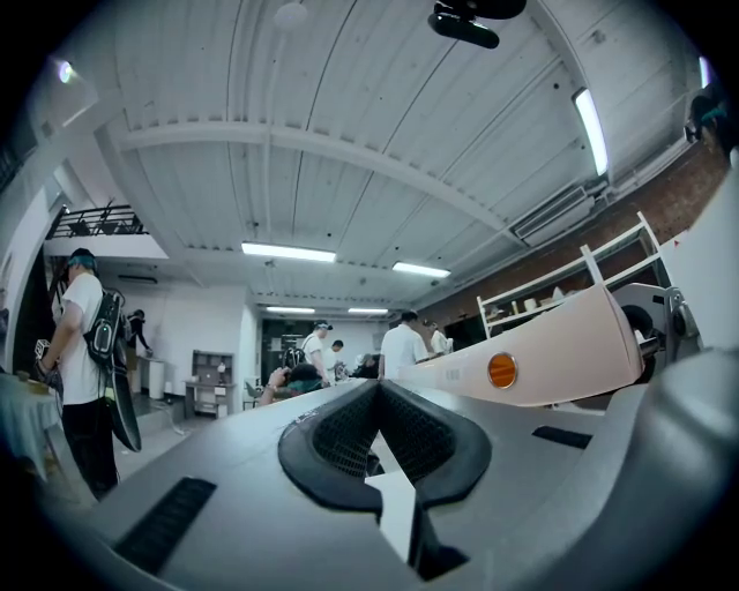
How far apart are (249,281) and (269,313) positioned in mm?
1611

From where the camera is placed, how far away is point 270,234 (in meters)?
2.06

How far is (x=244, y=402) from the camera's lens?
2933mm

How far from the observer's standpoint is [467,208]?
1.89 metres

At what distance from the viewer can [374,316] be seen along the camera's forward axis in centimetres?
516.2

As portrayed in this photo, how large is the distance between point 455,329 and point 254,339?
17.516 feet

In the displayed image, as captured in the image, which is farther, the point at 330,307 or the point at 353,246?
the point at 330,307

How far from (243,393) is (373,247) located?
161.21 inches

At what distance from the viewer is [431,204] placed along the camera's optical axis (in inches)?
82.06

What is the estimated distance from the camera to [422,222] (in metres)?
2.39

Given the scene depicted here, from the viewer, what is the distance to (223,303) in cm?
324.6

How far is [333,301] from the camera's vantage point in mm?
4848

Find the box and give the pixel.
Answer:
[555,358]

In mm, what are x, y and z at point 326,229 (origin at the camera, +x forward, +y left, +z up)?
(2334, 657, 905)

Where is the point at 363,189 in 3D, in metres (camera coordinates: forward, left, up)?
(1.813, 0.110, 1.177)

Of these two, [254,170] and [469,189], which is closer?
[254,170]

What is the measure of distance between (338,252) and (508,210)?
2.83 metres

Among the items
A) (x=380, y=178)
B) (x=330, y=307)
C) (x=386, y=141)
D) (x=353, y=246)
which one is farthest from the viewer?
(x=330, y=307)
